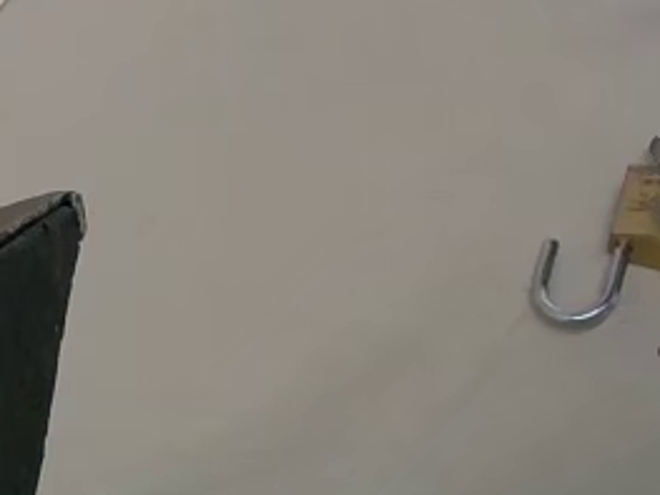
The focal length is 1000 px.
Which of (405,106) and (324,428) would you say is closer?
(324,428)

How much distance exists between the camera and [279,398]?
0.216m

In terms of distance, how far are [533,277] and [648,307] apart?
0.085 feet

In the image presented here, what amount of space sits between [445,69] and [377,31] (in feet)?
0.084

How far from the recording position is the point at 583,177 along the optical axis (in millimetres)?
244

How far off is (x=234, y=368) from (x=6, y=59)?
0.135 meters

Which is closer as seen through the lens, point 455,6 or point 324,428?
point 324,428

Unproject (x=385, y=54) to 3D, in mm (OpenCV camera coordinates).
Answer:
(15, -55, 278)

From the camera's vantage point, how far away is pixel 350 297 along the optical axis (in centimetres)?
23.0

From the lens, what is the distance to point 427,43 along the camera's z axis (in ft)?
0.915

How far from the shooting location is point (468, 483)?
19.8cm

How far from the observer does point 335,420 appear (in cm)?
21.1

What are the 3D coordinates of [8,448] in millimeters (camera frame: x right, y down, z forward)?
(-26, 16, 83)

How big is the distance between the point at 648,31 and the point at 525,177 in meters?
0.065

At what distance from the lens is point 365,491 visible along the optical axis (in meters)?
0.201

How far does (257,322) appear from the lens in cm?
22.8

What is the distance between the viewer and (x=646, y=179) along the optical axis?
9.39 inches

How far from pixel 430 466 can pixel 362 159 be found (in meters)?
0.086

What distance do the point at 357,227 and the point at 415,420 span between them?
0.176 ft

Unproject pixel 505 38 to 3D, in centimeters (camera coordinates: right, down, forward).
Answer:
(4.9, -5.9, 27.6)

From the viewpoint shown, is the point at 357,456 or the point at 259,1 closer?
the point at 357,456
